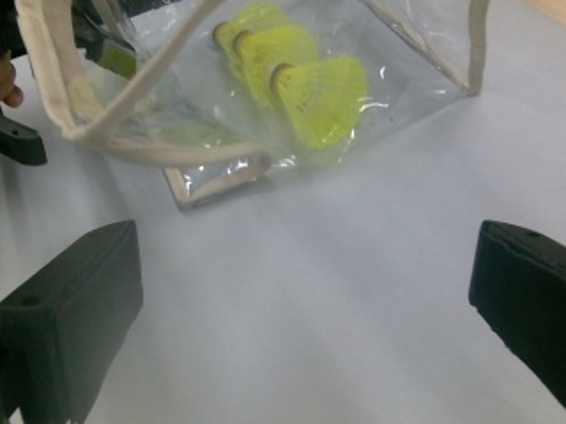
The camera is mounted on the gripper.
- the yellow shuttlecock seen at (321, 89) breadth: 6.4 cm
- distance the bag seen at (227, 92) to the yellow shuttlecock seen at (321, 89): 8.7 cm
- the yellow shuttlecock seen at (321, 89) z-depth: 28.9 cm
